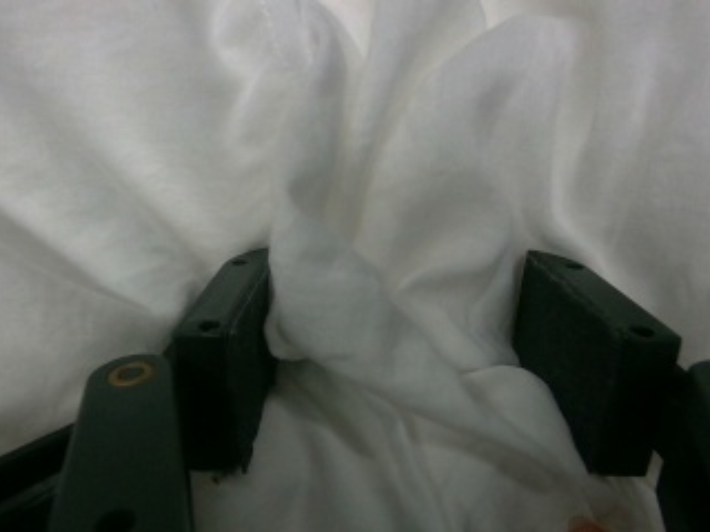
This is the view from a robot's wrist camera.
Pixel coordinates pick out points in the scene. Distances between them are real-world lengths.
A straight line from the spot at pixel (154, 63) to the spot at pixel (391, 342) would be 101mm long.
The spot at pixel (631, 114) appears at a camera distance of 131mm.
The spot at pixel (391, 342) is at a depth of 95mm.
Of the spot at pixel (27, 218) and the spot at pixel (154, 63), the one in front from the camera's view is the spot at pixel (27, 218).
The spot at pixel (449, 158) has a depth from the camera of 115mm.
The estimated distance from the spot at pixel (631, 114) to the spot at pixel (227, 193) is 110mm.
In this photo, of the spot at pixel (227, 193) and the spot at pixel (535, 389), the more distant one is the spot at pixel (227, 193).
